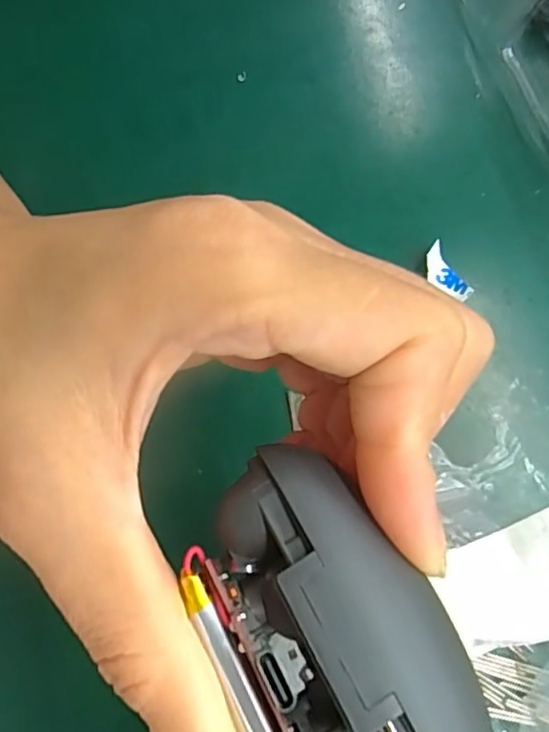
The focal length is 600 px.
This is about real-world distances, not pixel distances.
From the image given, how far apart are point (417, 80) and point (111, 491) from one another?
20.6cm

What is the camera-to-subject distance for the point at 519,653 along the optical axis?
0.664 ft

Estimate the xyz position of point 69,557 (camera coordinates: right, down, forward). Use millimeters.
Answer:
(-34, 31, 107)

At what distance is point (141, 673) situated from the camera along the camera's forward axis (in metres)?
0.10

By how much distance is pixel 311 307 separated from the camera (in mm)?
99

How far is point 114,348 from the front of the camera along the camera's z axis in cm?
10.6

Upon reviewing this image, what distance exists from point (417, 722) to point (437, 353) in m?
0.06

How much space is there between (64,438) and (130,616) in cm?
3.1

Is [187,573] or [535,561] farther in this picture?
[535,561]

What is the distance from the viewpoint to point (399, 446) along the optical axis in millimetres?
103

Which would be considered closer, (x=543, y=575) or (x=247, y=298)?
(x=247, y=298)

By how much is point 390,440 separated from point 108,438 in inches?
1.93

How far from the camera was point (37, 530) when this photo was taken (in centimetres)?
10.7

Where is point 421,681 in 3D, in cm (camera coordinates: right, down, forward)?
(2.3, 4.9, 10.3)

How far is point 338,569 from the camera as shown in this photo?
0.11 metres

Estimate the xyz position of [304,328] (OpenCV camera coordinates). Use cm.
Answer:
(0.5, -0.7, 10.0)

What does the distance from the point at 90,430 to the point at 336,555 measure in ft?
0.16

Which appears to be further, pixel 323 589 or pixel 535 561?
pixel 535 561

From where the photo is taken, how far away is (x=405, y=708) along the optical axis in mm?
101

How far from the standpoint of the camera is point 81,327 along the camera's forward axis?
10.7 cm

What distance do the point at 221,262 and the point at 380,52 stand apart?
18.5 centimetres
